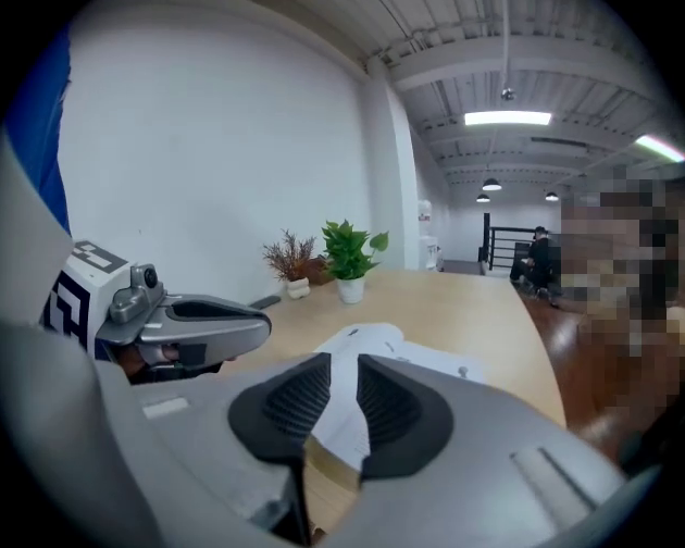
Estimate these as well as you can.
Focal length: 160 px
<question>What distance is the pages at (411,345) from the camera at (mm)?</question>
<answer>332mm</answer>
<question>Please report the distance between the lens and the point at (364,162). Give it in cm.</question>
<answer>129.2cm</answer>
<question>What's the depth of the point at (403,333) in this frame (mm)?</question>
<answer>396mm</answer>
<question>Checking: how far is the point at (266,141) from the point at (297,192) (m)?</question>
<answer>0.317m</answer>
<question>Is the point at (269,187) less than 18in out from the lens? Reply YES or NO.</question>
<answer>NO</answer>
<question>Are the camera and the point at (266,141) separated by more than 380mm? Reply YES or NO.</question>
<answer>YES</answer>
